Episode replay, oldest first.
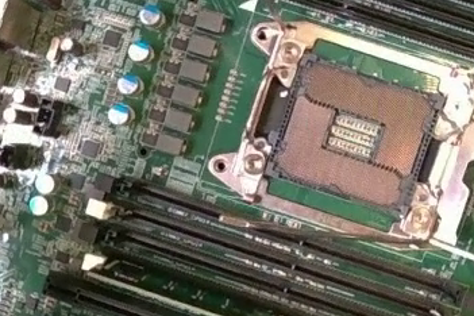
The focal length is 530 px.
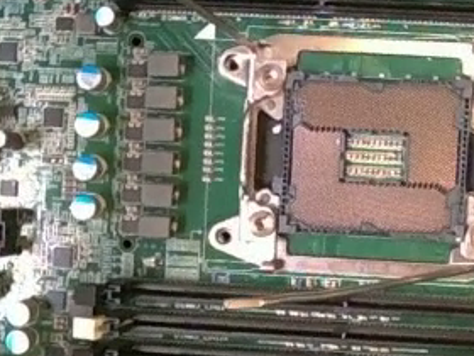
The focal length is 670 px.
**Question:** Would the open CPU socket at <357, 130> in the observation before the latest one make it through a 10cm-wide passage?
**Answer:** Yes

